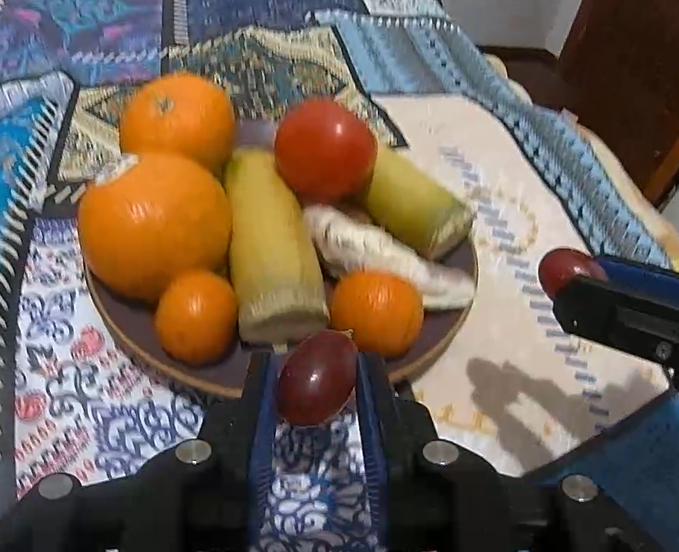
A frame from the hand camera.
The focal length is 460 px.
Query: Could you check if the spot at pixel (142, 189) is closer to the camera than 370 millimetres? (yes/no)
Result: yes
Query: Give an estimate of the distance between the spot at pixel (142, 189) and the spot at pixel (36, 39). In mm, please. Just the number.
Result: 280
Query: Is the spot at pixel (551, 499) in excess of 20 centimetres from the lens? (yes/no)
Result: no
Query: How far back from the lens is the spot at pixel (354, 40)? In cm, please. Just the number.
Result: 39.3
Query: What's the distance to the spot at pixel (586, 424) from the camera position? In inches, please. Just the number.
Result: 8.0
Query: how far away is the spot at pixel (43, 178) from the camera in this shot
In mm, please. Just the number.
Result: 229
